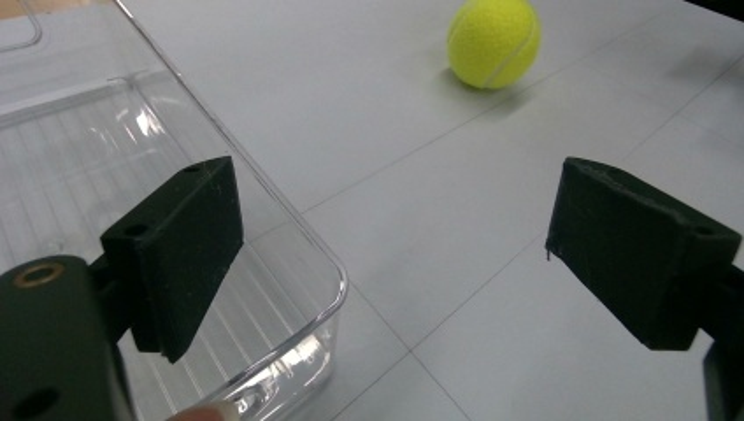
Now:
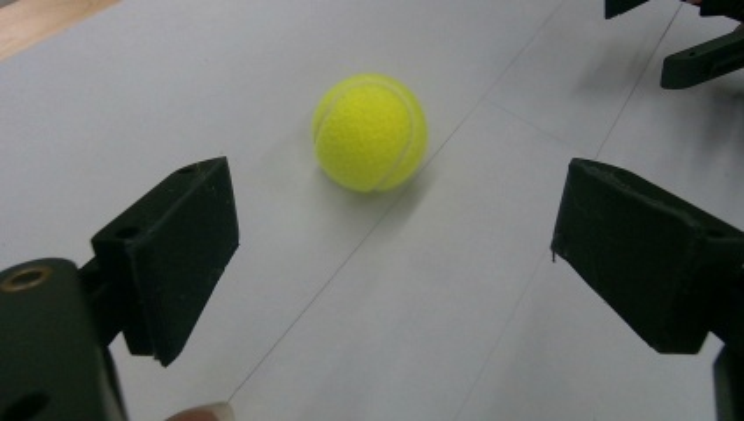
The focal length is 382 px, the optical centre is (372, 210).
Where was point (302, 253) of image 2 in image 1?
[422, 116]
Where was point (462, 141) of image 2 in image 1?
[558, 81]
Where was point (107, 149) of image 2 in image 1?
[285, 35]
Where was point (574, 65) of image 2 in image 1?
[663, 56]
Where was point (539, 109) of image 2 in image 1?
[628, 76]
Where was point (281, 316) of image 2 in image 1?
[403, 146]
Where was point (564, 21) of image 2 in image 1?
[657, 28]
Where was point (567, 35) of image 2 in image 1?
[659, 37]
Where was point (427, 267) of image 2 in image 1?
[521, 145]
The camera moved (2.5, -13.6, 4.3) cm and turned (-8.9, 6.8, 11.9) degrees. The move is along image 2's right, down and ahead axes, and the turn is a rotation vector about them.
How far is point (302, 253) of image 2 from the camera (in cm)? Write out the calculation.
Match in image 1: (422, 116)
Lens distortion: small
With the camera's turn undone = (422, 116) rotated by (8.9, -6.8, -11.9) degrees = (350, 47)
Disparity in y = 47 - 253 = -206 px
Pixels from centre = 47 - 210 = -163 px
Depth = (focal length * move down - pixels from centre * move ahead) / disparity = (382 * (-13.6) - (-163) * 4.3) / (-206) = (-5195.2 - (-700.9)) / (-206) = -4494.3 / (-206) = 21.8 cm
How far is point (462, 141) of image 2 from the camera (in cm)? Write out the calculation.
Match in image 1: (558, 81)
Lens distortion: small
With the camera's turn undone = (558, 81) rotated by (8.9, -6.8, -11.9) degrees = (479, -14)
Disparity in y = -14 - 141 = -155 px
Pixels from centre = -14 - 210 = -224 px
Depth = (focal length * move down - pixels from centre * move ahead) / disparity = (382 * (-13.6) - (-224) * 4.3) / (-155) = (-5195.2 - (-963.2)) / (-155) = -4232 / (-155) = 27.3 cm
